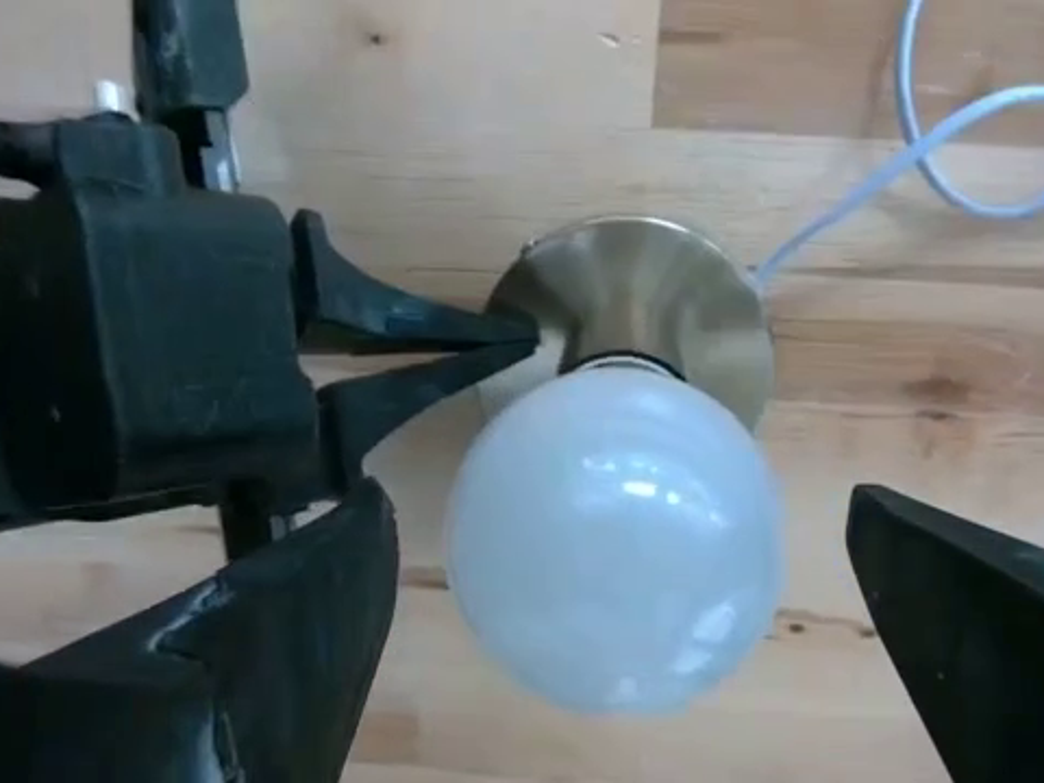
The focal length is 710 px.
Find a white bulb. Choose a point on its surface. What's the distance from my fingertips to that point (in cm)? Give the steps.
Where the fingertips would meet: at (628, 517), depth ≈ 10.9 cm
White bulb: at (616, 553), depth ≈ 10.9 cm
Ahead = object depth - fingertip depth = 10.9 - 10.9 = 0.0 cm
Right of the fingertips ≈ -0.2 cm
Down from the fingertips ≈ 0.6 cm
Distance = sqrt(ahead^2 + right^2 + down^2) = sqrt(0.0^2 + (-0.2)^2 + 0.6^2) = 0.6 cm
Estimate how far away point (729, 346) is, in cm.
23.5
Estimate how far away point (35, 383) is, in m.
0.12
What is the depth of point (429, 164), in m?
0.23
